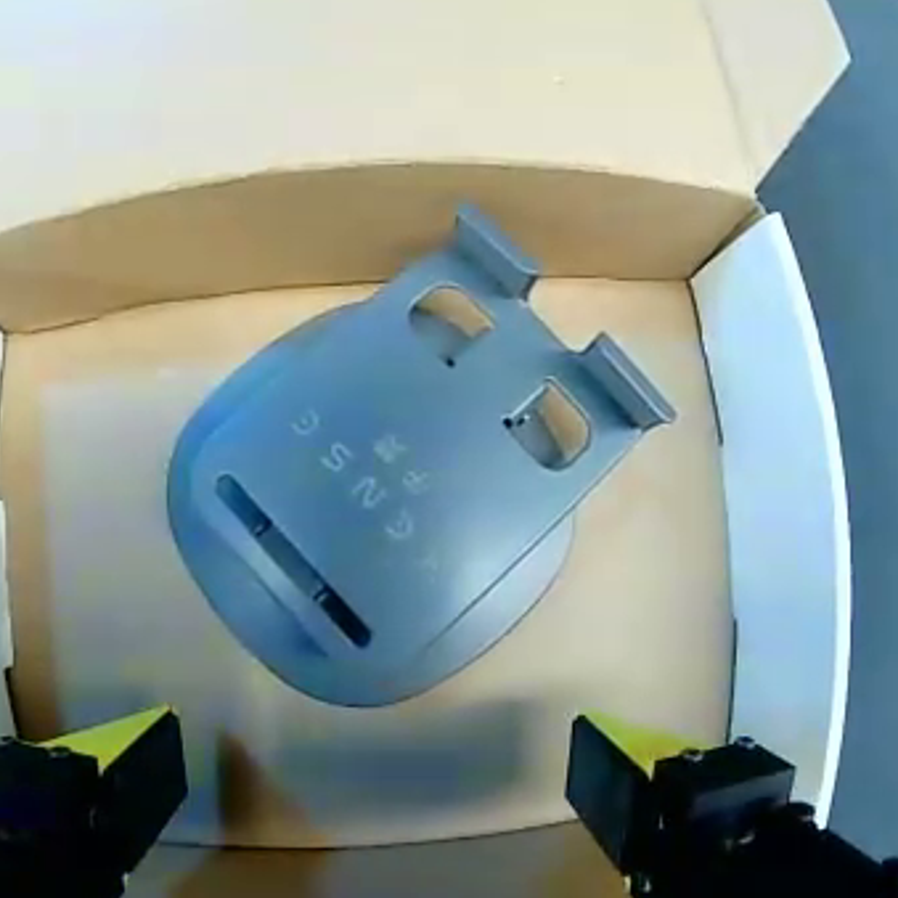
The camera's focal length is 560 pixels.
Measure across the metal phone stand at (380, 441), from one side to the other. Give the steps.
True size ≈ 7.9 cm
Opposite edges: (284, 336), (532, 605)
Size in pixels = √((532 − 284)² + (605 − 336)²) = 366 px
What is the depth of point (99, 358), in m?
0.12
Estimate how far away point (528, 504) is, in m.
0.10
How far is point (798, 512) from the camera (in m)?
0.09
